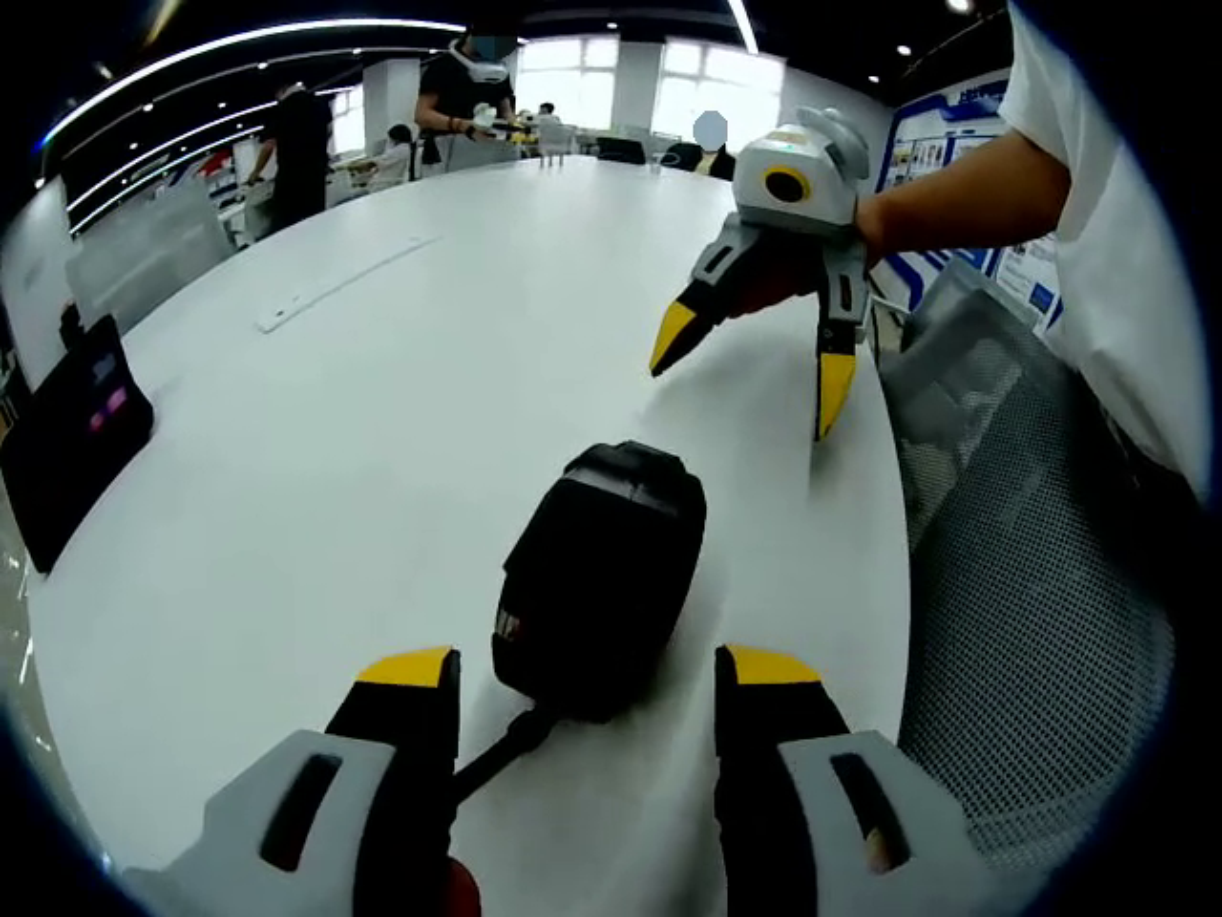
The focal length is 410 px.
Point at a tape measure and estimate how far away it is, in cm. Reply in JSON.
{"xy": [598, 572], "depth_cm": 9.3}
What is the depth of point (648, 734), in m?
0.133
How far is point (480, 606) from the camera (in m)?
0.165
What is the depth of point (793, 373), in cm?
31.9
